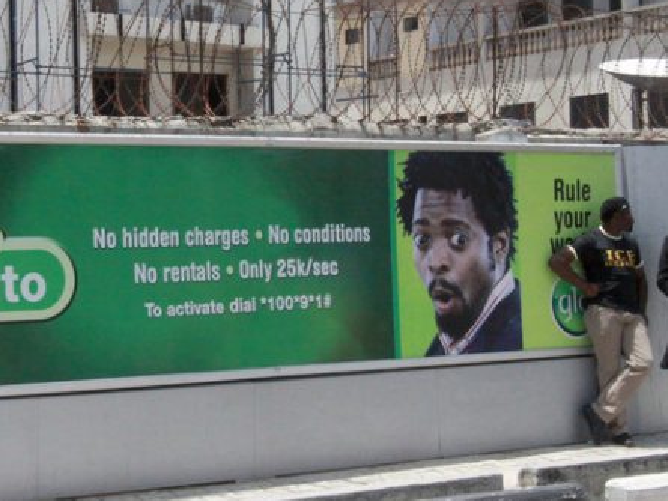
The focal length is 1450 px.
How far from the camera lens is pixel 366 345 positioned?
32.6 feet

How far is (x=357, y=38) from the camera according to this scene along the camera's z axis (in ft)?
39.1

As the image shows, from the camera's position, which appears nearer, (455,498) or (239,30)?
(455,498)

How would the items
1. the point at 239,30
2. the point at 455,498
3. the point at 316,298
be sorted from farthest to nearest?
the point at 239,30
the point at 316,298
the point at 455,498

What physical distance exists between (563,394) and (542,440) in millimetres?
387

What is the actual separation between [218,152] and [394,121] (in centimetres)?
179

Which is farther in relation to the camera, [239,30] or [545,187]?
[239,30]

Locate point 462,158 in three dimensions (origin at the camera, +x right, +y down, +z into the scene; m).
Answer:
(0.91, -0.65, 10.38)

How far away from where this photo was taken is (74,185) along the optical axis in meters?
8.90

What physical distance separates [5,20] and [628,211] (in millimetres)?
18614

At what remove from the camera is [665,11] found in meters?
31.6

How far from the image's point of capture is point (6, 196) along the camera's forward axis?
28.4 feet

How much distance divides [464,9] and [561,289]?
2.33 metres

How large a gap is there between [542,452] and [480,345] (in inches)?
36.8

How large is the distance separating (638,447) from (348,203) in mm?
2902

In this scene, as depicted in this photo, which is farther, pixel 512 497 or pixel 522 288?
pixel 522 288

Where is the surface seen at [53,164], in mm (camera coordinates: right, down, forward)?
(-1717, -525, 8833)

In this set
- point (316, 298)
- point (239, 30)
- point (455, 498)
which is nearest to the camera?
point (455, 498)

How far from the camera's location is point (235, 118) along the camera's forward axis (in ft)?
32.9

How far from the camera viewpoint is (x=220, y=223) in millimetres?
9392

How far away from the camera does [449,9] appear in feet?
36.7

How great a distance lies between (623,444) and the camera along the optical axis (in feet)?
35.1

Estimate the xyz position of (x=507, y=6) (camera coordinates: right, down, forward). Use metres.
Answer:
(1.40, -1.96, 11.82)
